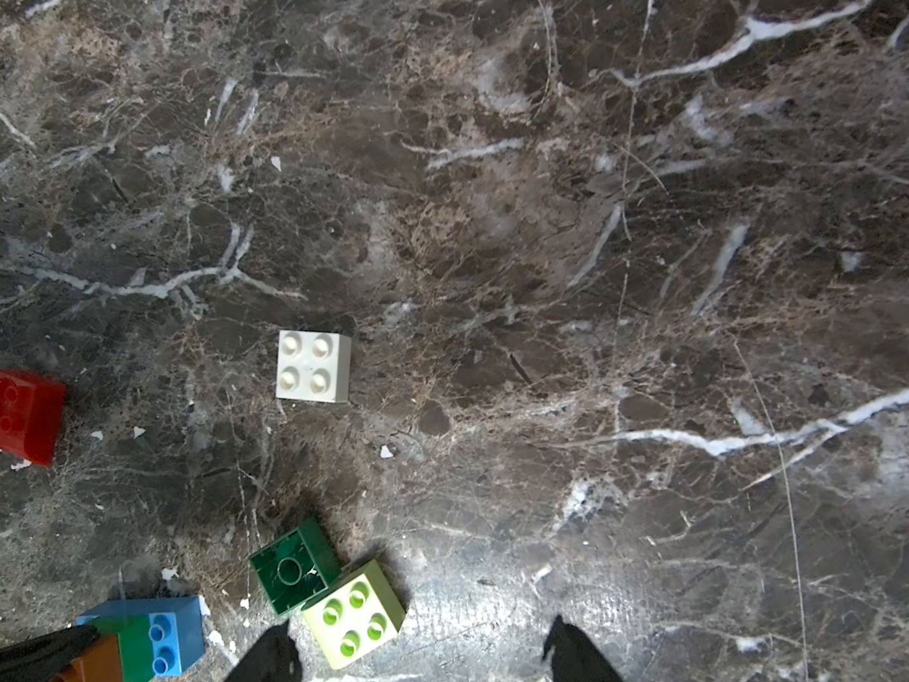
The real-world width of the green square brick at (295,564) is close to 3.8 cm.
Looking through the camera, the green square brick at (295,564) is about 22.4 cm away.
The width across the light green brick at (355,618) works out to 4.5 cm.
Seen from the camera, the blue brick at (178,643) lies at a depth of 23.1 cm.
